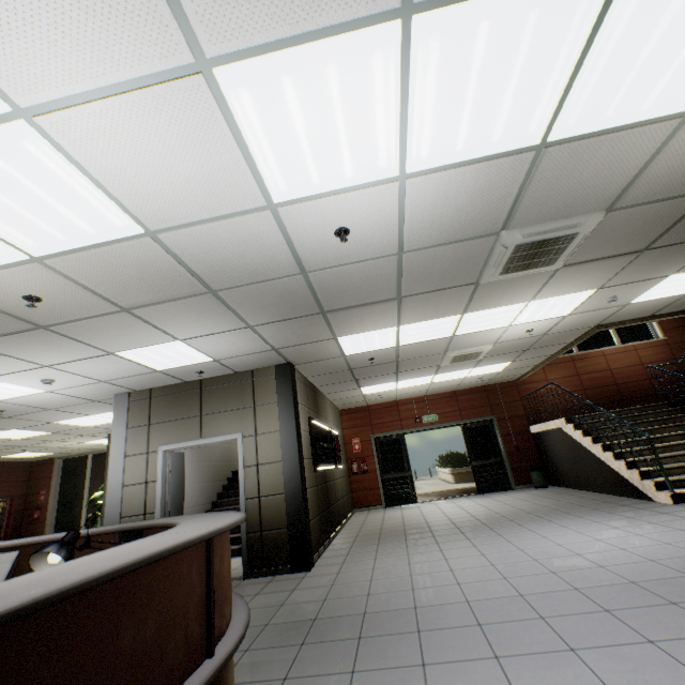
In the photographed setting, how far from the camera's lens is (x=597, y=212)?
3295 millimetres

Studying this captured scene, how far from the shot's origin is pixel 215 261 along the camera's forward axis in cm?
316

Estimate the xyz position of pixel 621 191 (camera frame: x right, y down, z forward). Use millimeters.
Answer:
(2496, -1356, 3066)

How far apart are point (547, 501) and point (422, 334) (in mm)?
5320

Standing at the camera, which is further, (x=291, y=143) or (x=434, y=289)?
(x=434, y=289)

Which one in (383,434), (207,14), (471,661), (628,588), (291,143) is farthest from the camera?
(383,434)

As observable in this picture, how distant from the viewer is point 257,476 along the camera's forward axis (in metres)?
5.69

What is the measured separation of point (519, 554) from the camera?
4.39 meters

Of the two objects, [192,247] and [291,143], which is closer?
[291,143]

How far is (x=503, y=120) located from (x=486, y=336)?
15.8 ft

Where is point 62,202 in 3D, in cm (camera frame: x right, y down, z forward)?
(-189, -94, 232)

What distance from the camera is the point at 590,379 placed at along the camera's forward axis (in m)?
11.2

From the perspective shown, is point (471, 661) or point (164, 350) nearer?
point (471, 661)

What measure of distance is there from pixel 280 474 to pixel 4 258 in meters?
4.41

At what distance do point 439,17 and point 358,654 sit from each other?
411 centimetres

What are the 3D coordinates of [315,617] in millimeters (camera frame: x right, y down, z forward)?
(-275, 2769, 3455)

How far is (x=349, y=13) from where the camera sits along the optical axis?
5.17ft

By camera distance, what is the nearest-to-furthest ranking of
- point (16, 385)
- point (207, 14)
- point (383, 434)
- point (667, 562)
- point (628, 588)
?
point (207, 14) → point (628, 588) → point (667, 562) → point (16, 385) → point (383, 434)

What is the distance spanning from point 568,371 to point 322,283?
36.0 feet

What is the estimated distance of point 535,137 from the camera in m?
2.37

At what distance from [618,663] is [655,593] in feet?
4.03

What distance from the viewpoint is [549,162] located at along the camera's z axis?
2604 mm

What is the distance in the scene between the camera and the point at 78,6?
1424 millimetres
